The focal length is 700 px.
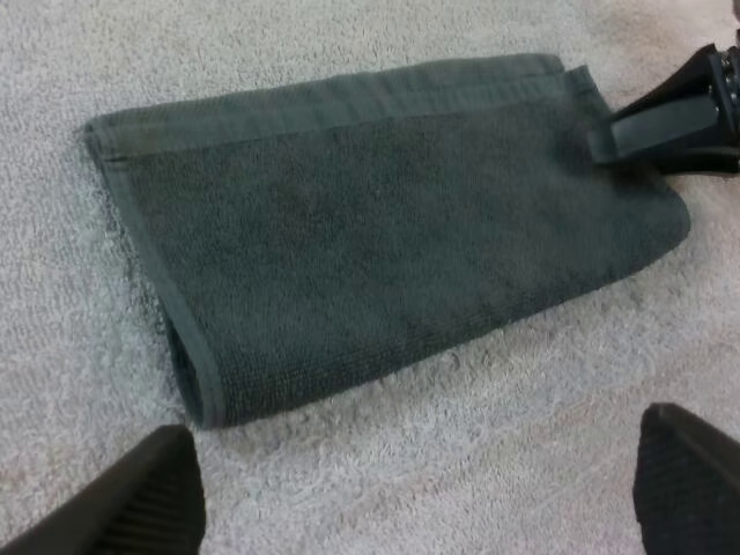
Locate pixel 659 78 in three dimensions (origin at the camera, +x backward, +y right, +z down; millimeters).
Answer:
(-454, 176, -136)

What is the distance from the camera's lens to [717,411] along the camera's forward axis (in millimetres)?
381

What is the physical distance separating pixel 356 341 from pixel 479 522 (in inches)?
3.59

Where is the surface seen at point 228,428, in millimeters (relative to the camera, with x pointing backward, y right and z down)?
(-259, -57, 51)

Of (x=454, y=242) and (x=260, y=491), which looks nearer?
(x=260, y=491)

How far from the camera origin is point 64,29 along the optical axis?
0.934 ft

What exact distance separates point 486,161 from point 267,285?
0.14 metres

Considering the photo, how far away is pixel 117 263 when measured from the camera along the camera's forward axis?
0.860 feet

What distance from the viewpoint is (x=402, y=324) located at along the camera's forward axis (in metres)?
0.30

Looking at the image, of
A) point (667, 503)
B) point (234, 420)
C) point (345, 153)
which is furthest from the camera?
point (345, 153)

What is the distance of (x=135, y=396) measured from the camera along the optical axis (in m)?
0.25

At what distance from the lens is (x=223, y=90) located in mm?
308

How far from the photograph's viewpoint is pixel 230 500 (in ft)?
0.83

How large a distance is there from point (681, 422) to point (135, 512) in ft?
0.21

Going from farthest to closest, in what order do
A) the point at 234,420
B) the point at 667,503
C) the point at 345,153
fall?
1. the point at 345,153
2. the point at 234,420
3. the point at 667,503

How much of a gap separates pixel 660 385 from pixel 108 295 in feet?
0.89

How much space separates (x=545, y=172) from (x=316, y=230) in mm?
143

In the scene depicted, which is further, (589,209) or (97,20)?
(589,209)

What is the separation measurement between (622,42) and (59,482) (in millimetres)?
402

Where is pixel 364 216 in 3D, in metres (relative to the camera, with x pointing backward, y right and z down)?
(-0.314, -0.009, -0.033)

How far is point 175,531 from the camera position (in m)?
0.09

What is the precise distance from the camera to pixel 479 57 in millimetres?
388
